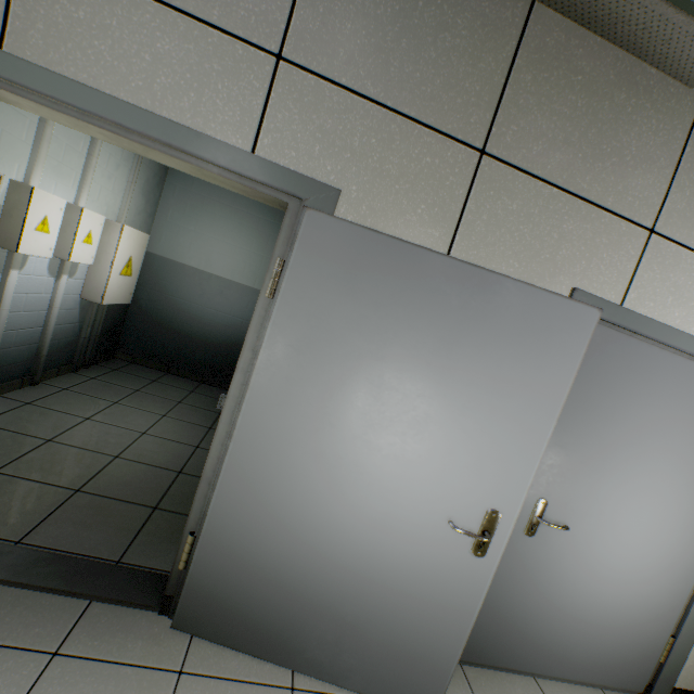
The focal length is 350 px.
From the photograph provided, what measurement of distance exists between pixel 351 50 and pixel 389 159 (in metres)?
0.47

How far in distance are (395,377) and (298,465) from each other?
58 cm

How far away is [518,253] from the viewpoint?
1.72 m

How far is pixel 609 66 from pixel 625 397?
5.40 ft

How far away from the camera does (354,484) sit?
5.07 feet

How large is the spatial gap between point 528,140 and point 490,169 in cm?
23

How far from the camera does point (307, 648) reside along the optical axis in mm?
1617

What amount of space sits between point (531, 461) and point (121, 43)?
2407 millimetres

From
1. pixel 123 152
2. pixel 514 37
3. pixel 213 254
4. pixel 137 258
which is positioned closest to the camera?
pixel 514 37

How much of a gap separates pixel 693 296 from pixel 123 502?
12.0 feet

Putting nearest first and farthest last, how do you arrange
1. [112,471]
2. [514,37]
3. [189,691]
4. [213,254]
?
1. [189,691]
2. [514,37]
3. [112,471]
4. [213,254]

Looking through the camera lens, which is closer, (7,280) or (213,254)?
(7,280)

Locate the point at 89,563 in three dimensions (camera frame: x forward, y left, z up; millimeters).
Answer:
(1806, 1340, -1126)

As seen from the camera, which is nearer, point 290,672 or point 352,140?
point 352,140

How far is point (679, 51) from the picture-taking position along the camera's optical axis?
61.6 inches

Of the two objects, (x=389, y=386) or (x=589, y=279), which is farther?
(x=589, y=279)

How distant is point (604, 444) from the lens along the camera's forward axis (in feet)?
6.27

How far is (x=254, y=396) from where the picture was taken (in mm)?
1527

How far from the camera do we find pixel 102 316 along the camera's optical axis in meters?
4.26

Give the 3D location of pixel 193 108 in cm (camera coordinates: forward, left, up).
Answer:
(144, 64, 99)

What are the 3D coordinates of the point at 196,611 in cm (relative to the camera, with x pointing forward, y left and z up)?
(162, 70, -123)

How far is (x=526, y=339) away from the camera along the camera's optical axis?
1.47 meters

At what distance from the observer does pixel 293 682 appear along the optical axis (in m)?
1.61
